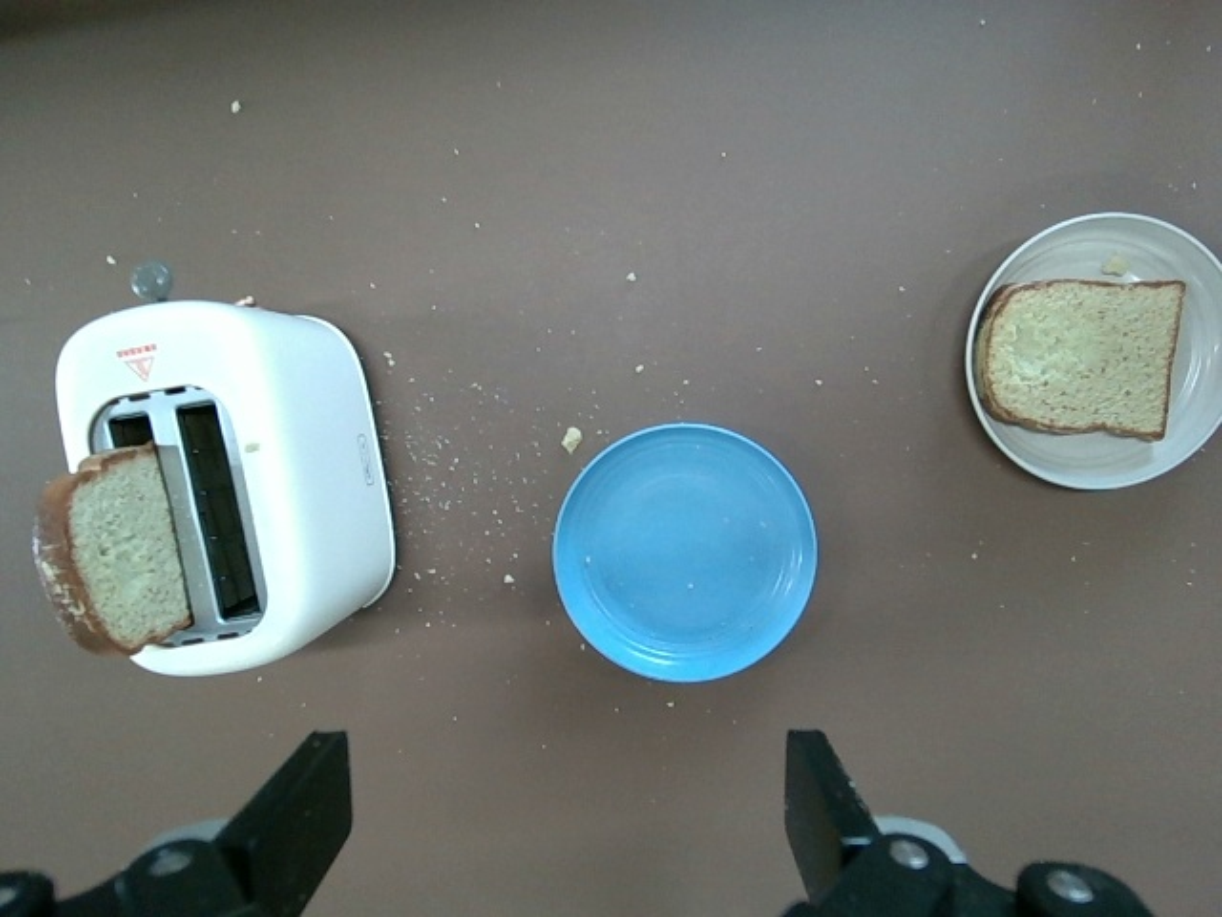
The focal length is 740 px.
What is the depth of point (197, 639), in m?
0.436
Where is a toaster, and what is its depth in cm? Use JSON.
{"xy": [249, 396], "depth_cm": 42.1}
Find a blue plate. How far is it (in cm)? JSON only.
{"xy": [684, 549], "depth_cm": 57.4}
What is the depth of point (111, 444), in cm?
43.2
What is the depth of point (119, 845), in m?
0.625
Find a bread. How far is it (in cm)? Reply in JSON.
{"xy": [1075, 354], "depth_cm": 53.2}
